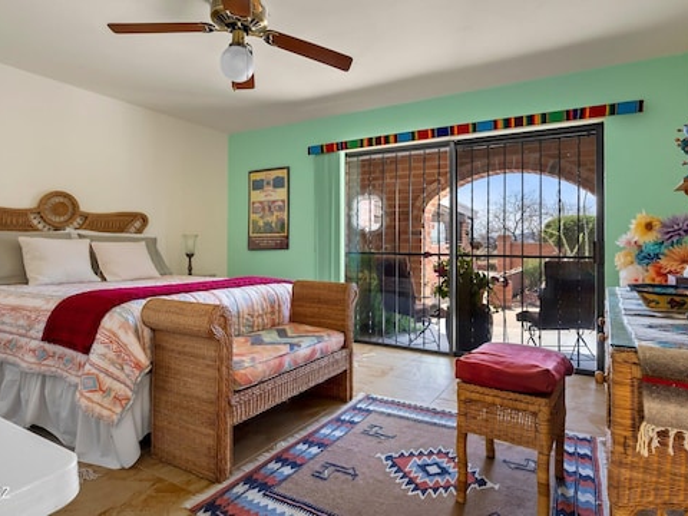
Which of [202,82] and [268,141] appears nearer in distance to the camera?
[202,82]

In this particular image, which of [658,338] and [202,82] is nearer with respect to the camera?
[658,338]

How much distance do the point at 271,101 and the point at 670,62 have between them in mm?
3279

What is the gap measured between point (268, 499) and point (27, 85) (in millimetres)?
3757

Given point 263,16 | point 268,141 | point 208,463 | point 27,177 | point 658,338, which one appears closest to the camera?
point 658,338

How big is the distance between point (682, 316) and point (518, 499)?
967 millimetres

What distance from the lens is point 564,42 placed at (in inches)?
109

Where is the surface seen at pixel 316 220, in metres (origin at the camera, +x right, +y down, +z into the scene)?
(-0.30, -0.41, 4.53)

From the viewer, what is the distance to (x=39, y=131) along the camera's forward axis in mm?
3590

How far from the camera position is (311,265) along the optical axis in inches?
181

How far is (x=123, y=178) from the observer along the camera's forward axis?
4200 millimetres

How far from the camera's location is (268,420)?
2.53 m

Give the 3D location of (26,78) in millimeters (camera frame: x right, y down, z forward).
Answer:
(-2580, -1467, 3494)

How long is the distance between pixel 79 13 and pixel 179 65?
768mm

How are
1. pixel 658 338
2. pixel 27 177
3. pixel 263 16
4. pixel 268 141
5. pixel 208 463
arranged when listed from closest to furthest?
1. pixel 658 338
2. pixel 208 463
3. pixel 263 16
4. pixel 27 177
5. pixel 268 141

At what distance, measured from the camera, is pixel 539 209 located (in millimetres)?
3502

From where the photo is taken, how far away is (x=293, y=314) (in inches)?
117

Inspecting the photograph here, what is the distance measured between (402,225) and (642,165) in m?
2.07

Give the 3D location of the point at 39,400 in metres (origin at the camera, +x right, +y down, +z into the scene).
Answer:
(-1.70, 0.80, 2.39)

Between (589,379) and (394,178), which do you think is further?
(394,178)

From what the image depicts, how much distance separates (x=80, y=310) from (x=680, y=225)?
124 inches

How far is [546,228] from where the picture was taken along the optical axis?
11.4 feet

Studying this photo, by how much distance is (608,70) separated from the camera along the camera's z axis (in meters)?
3.09
